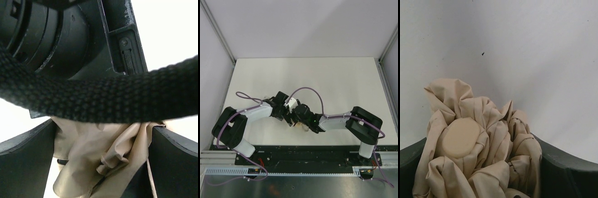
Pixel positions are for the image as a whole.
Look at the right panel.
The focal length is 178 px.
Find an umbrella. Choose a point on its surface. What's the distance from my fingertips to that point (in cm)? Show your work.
Where the fingertips would meet: at (478, 129), depth ≈ 14.9 cm
Umbrella: at (484, 177), depth ≈ 7.8 cm
Forward = object depth − fingertip depth = 7.8 − 14.9 = -7.1 cm
Right of the fingertips ≈ 0.4 cm
Down from the fingertips ≈ 1.3 cm
Total distance = √(forward² + right² + down²) = √((-7.1)² + 0.4² + 1.3²) = 7.2 cm
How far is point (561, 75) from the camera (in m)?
0.163
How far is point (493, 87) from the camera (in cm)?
14.1
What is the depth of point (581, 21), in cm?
14.2
